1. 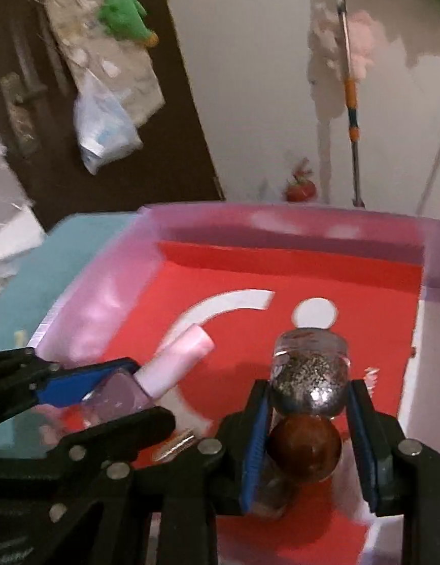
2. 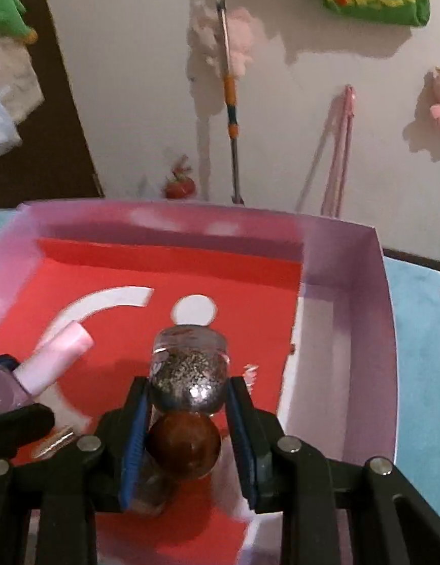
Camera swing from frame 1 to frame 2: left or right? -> right
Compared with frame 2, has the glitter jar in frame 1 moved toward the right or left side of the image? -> right
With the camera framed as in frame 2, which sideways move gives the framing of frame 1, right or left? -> left
